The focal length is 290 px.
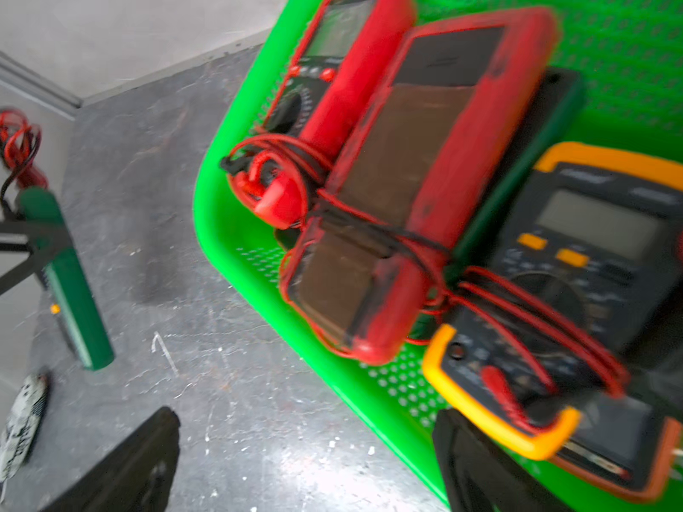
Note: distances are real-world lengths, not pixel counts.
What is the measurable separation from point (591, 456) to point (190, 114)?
50.7cm

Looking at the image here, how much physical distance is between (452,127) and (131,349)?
45.3 cm

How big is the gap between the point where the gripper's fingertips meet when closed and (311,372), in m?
0.20

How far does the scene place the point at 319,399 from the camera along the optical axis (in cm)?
27.4

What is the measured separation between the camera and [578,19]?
0.591 feet

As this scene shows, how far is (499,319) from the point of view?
145 mm

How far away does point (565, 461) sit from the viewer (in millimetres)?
170

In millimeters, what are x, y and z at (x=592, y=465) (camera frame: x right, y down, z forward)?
(131, 103, 166)

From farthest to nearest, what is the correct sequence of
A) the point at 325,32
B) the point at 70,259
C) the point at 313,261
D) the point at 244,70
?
the point at 244,70, the point at 70,259, the point at 325,32, the point at 313,261

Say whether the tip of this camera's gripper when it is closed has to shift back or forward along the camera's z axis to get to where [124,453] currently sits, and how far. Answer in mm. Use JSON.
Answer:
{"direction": "back", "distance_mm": 29}

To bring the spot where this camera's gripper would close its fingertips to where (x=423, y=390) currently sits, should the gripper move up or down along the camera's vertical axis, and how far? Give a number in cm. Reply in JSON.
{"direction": "down", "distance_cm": 2.5}

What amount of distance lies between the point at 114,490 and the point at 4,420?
0.78 m

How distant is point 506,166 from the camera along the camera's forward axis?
0.17 metres

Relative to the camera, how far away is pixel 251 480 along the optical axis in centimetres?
28.6

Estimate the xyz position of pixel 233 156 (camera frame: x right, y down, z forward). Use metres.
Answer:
(-0.087, -0.074, 0.222)

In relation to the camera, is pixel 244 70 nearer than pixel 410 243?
No

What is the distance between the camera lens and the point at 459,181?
5.76 inches

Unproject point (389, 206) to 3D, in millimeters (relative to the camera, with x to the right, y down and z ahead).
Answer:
(25, -25, 156)

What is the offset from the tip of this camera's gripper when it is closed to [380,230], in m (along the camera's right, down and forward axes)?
(0.029, -0.063, 0.057)

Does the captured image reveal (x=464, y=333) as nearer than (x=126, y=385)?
Yes

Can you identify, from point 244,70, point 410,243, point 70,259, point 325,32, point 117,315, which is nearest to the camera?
point 410,243

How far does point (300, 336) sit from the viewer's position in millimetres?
183

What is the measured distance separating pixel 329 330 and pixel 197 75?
423 millimetres

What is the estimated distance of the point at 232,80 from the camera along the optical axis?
37.3 centimetres

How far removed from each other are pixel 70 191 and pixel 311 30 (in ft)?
1.80

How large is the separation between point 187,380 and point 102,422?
0.578ft

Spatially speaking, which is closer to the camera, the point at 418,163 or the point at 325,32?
the point at 418,163
